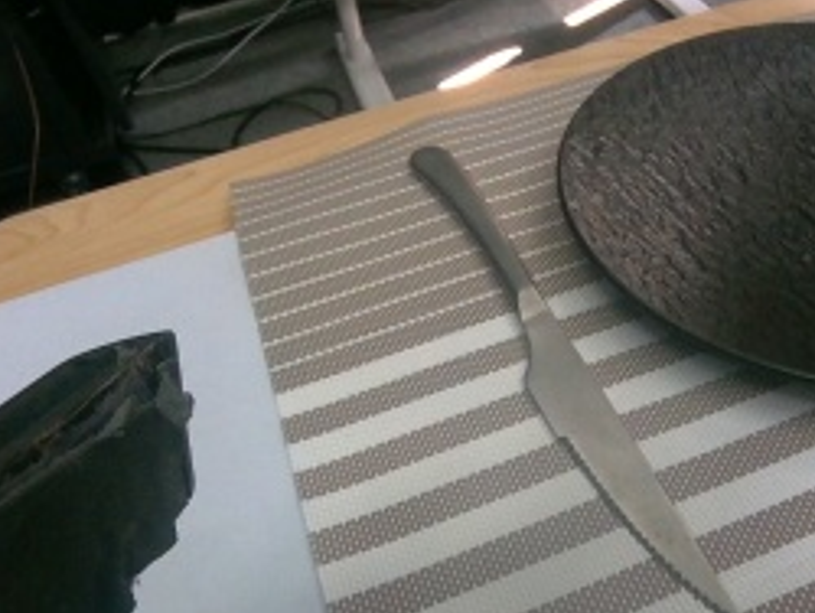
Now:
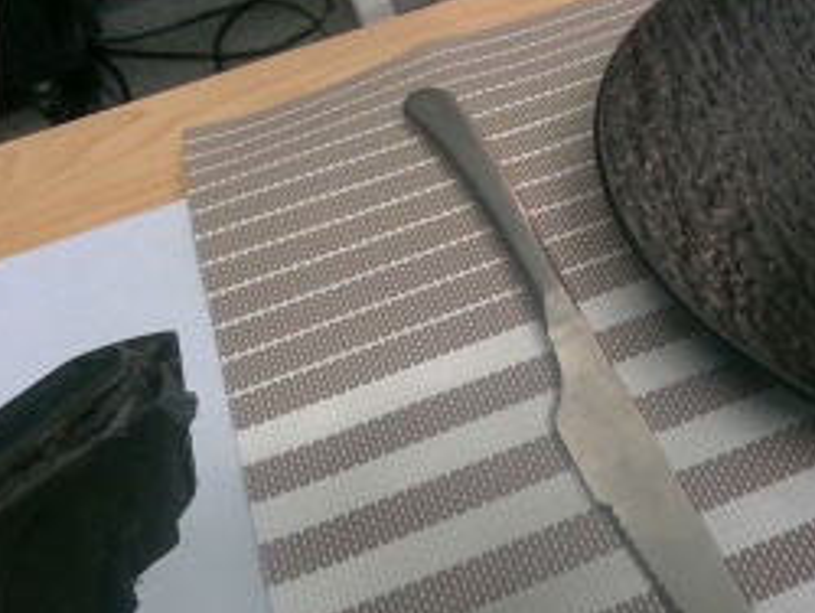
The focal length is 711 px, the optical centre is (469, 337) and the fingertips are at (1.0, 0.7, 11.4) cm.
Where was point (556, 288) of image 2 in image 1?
[528, 288]
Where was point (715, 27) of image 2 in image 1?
[653, 98]
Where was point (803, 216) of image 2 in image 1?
[721, 232]
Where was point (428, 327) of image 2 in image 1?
[428, 318]
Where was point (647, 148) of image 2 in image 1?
[598, 184]
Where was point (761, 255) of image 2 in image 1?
[689, 259]
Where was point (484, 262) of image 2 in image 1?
[472, 272]
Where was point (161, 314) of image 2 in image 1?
[215, 313]
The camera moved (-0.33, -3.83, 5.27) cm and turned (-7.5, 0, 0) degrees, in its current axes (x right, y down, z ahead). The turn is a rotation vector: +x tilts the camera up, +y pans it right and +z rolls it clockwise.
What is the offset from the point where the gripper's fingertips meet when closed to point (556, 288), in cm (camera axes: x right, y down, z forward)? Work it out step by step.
In image 1: (528, 288)
Lens distortion: small
Corrected for the turn = (528, 288) rotated by (7.5, 0, 0) degrees = (529, 193)
Shift in y = 193 - 288 = -95 px
Pixels from centre = 193 - 337 = -144 px
Depth = (focal length * move down - pixels from centre * move ahead) / shift = (711 * (-3.83) - (-144) * 5.27) / (-95) = (-2723.13 - (-758.88)) / (-95) = -1964.25 / (-95) = 20.7 cm
Right of the camera = (x - centre x) * depth / focal length = (556 - 469) * 20.7 / 711 = 2.5 cm
Down from the camera = (y - centre y) * depth / focal length = (288 - 337) * 20.7 / 711 = -1.4 cm
From the fingertips = (right, down, depth) - fingertips = (2.5, -1.4, 20.7) - (1.0, 0.7, 11.4) = (1.5, -2.1, 9.3) cm
Would closing now pinch that exact spot? no
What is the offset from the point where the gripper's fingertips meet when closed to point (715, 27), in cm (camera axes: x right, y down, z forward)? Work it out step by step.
In image 1: (653, 98)
Lens distortion: small
Corrected for the turn = (653, 98) rotated by (7.5, 0, 0) degrees = (663, -11)
Shift in x = 663 - 715 = -52 px
Pixels from centre = 663 - 469 = 194 px
Depth = (focal length * move right - pixels from centre * move ahead) / shift = (711 * (-0.33) - 194 * 5.27) / (-52) = (-234.63 - 1022.38) / (-52) = -1257.01 / (-52) = 24.2 cm
Right of the camera = (x - centre x) * depth / focal length = (715 - 469) * 24.2 / 711 = 8.4 cm
Down from the camera = (y - centre y) * depth / focal length = (27 - 337) * 24.2 / 711 = -10.6 cm
From the fingertips = (right, down, depth) - fingertips = (8.4, -10.6, 24.2) - (1.0, 0.7, 11.4) = (7.4, -11.3, 12.8) cm
Would closing now pinch that exact spot? no
